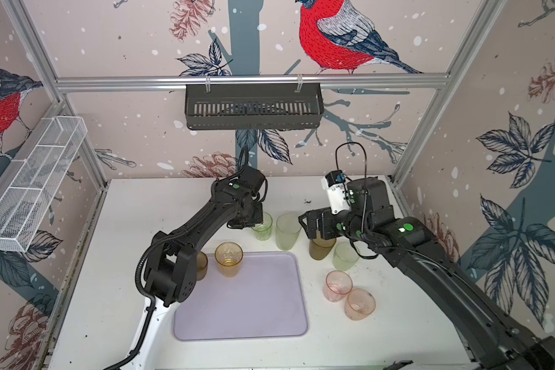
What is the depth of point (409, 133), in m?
1.11
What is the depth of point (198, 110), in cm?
94.8
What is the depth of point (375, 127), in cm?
109.8
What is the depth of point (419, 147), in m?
1.12
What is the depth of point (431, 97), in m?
1.00
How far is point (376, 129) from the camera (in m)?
1.10
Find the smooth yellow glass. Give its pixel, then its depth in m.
(228, 255), 0.981 m
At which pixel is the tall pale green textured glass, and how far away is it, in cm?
(286, 231), 93.1 cm
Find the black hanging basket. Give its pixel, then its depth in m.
(276, 106), 1.077 m
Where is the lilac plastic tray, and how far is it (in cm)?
(244, 295), 91.7 cm
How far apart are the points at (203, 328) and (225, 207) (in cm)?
37.8
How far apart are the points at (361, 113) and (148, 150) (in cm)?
77.4
